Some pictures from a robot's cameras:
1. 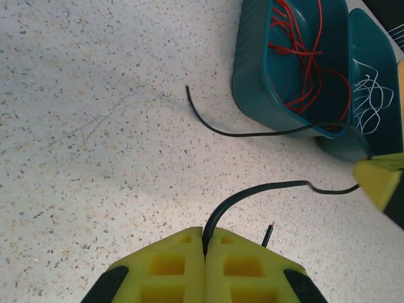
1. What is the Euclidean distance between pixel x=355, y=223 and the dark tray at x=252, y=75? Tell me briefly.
Around 326 millimetres, point to point.
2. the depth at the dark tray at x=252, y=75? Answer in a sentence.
The camera is 257 millimetres from the dark tray at x=252, y=75.
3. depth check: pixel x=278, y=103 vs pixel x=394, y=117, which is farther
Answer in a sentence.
Pixel x=394, y=117 is further.
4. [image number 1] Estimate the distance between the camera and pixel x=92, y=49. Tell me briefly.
216 millimetres.
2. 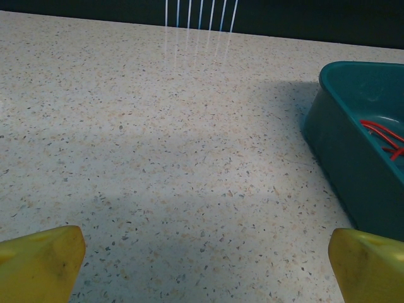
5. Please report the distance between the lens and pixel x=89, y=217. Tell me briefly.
Maybe 172 millimetres.
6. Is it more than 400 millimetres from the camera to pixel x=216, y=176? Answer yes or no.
no
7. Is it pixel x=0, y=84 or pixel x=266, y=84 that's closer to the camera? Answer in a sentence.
I'd say pixel x=0, y=84.
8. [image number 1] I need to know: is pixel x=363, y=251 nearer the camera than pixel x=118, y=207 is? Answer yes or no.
no
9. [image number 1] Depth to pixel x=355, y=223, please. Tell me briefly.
Maybe 411 millimetres.
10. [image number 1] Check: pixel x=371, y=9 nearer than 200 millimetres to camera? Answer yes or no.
no
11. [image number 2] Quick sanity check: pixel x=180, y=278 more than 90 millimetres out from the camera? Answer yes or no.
yes
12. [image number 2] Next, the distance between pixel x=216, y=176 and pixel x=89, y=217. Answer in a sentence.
I'd say 102 millimetres.
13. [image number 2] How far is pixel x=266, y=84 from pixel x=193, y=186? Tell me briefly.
Estimated: 189 millimetres.
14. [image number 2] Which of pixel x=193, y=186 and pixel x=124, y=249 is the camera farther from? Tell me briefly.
pixel x=193, y=186
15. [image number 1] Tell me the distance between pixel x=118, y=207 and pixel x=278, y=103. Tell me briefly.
Looks like 178 millimetres.
